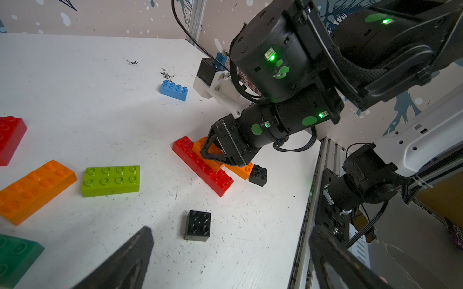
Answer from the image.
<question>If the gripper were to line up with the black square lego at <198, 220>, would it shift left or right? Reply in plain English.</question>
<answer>My answer: left.</answer>
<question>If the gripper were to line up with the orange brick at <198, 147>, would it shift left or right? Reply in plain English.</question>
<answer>My answer: left.</answer>
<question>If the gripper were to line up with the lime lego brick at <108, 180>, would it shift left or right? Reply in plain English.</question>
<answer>My answer: left.</answer>
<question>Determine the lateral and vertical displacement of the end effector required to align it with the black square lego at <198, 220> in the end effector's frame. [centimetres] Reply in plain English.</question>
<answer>Shift 4.5 cm left and 10.8 cm down.</answer>
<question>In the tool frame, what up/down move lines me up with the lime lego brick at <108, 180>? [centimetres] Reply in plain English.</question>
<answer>Shift 5.2 cm down.</answer>
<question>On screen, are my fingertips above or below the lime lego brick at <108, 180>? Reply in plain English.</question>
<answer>The fingertips appear below the lime lego brick at <108, 180> in the photo.</answer>
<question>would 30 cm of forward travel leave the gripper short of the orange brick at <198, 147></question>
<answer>No.</answer>
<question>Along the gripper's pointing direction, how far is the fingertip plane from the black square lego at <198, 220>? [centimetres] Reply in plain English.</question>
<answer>I'd say 9.5 cm.</answer>
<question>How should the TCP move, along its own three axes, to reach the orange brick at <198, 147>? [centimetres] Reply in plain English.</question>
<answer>It's 5.9 cm left, 5.7 cm down and 20.2 cm forward.</answer>
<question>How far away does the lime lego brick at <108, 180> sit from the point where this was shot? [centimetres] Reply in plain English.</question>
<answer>It's about 21.5 cm away.</answer>
